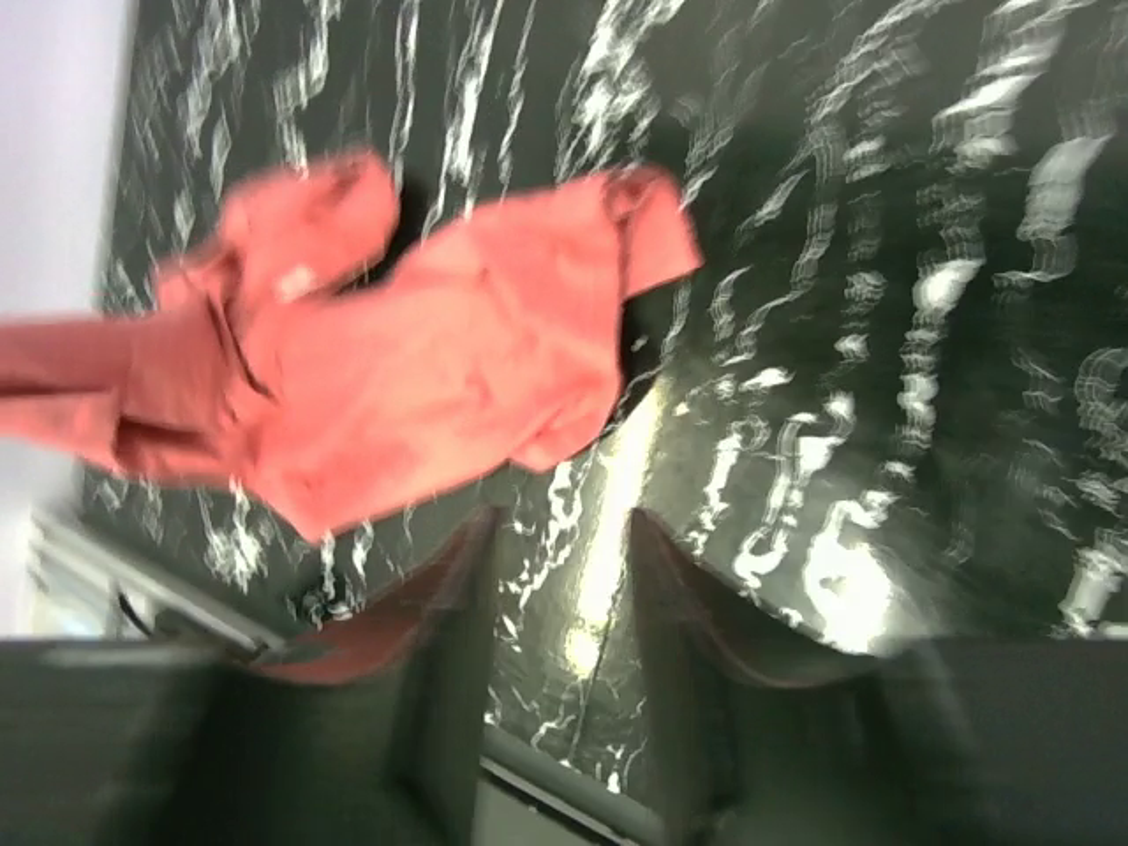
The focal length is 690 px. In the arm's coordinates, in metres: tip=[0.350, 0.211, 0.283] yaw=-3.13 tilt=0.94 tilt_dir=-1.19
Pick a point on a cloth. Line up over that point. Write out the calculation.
Cloth: pixel (349, 406)
Going straight down, the gripper lands at: (780, 454)
Gap right in the image ≈ -0.297 m
Gap up in the image ≈ 0.030 m
Image right, in the arm's axes = (cos(yaw), sin(yaw)) = (cos(-3.13), sin(-3.13)) = (-1.000, -0.012)
Image up, in the arm's axes = (-sin(yaw), cos(yaw)) = (0.012, -1.000)
Move = gap right × image right + gap up × image up = -0.297 × (-1.000, -0.012) + 0.030 × (0.012, -1.000) = (0.297, -0.026) m
Target = tip + move = (0.350, 0.211) + (0.297, -0.026) = (0.647, 0.185) m
Length of the move = √(0.297² + (-0.026)²) = 0.298 m
Lined up to begin with (within 0.02 m)? 0.298 ≥ 0.02, so no
